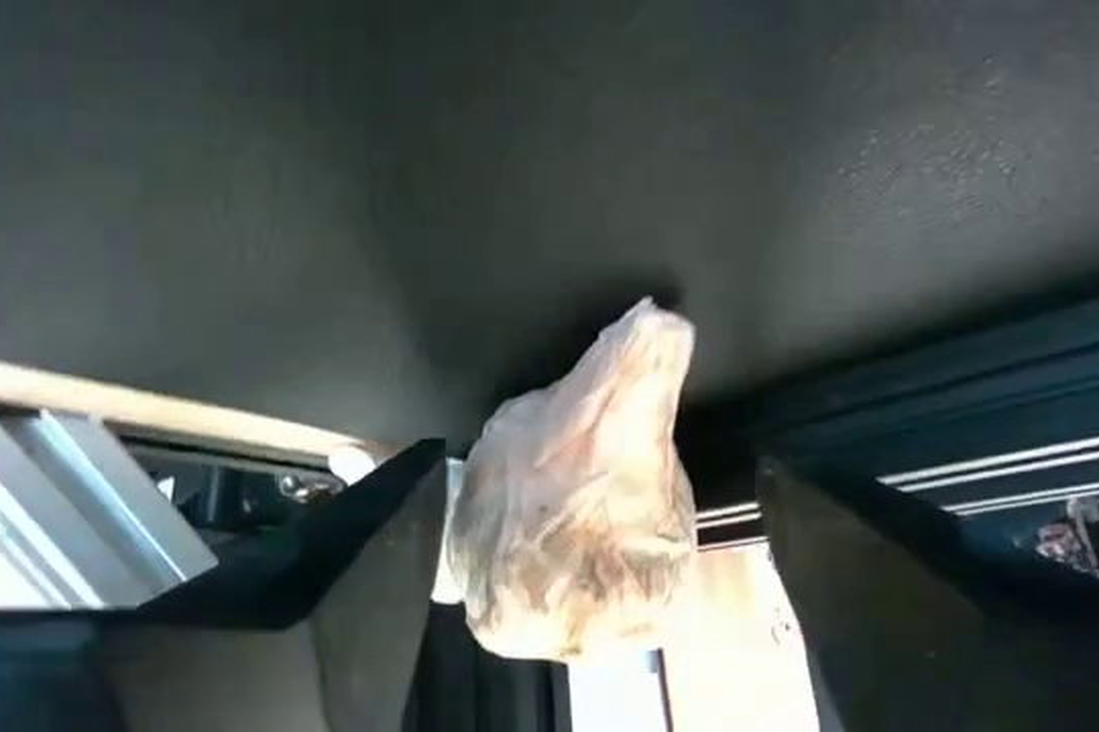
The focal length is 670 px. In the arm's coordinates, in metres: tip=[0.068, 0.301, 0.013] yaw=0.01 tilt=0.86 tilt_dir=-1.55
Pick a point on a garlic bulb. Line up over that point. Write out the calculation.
Garlic bulb: pixel (581, 499)
Spot straight below the gripper: (621, 476)
Gap right in the picture: about -0.007 m
Gap up in the picture: about -0.002 m
Picture right, in the arm's axes = (cos(yaw), sin(yaw)) = (cos(0.01), sin(0.01)) = (1.000, 0.010)
Picture up, in the arm's axes = (-sin(yaw), cos(yaw)) = (-0.010, 1.000)
Move = gap right * picture right + gap up * picture up = -0.007 * (1.000, 0.010) + (-0.002) * (-0.010, 1.000) = (-0.007, -0.002) m
Target = tip + move = (0.068, 0.301) + (-0.007, -0.002) = (0.061, 0.299) m
Length of the move = sqrt((-0.007)^2 + (-0.002)^2) = 0.007 m
Lined up already (within 0.02 m)? 0.007 < 0.02, so yes
